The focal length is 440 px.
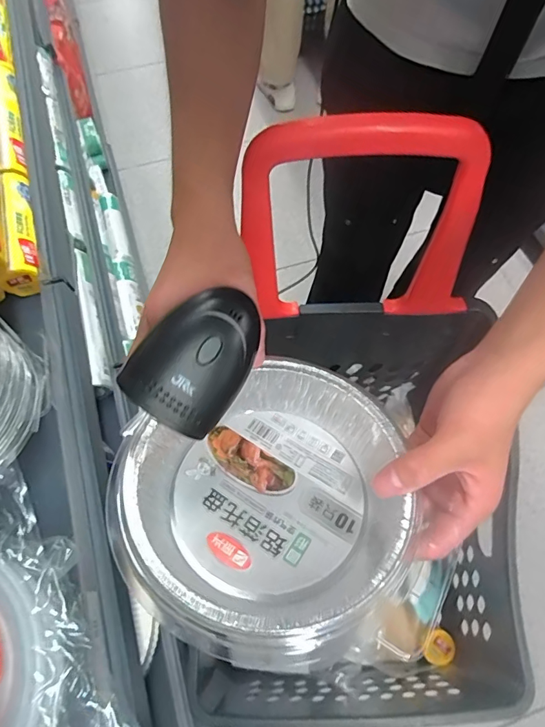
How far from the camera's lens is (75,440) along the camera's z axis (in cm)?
45.6

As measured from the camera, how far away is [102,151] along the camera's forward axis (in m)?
1.291

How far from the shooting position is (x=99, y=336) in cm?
76.0

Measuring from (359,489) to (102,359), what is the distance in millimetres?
560

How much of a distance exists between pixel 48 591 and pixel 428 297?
0.488 metres

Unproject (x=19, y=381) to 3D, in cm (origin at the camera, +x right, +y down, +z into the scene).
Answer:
(-23.9, 1.7, 41.3)

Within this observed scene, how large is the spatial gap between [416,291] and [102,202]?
0.994m

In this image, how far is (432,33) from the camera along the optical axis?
17.33 inches

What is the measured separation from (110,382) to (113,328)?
0.122m

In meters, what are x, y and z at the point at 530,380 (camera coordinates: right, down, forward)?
(0.166, 0.011, 0.281)

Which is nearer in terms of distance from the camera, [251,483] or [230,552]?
[230,552]

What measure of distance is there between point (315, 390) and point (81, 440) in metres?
0.277

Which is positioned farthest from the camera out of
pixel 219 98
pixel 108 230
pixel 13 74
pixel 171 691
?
pixel 108 230

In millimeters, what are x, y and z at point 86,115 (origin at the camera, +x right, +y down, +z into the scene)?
(-554, -741, 1305)

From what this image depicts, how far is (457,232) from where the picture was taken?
44.7cm

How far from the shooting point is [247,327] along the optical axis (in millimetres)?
273

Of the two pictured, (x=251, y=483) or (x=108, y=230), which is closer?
(x=251, y=483)

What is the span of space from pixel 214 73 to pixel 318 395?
268 mm

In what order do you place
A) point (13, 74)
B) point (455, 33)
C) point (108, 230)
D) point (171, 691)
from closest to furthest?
point (455, 33) → point (171, 691) → point (13, 74) → point (108, 230)

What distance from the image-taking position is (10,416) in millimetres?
405

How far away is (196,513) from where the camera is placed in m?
0.288

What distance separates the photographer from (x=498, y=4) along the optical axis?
416mm

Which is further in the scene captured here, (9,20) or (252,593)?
(9,20)
